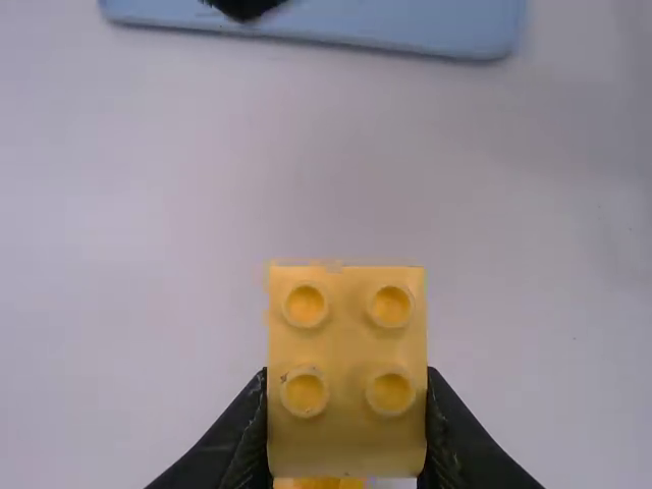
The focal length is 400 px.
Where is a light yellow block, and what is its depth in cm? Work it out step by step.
Location: (347, 371)
Opposite edges: (268, 370), (426, 370)
Size in pixels = 426 − 268 = 158 px
Real size ≈ 3.2 cm
Distance = focal length × real size / size in pixels = 400 × 3.2 / 158 = 8.1 cm
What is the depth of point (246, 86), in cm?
32.0
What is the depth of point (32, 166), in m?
0.297
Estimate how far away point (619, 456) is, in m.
0.211
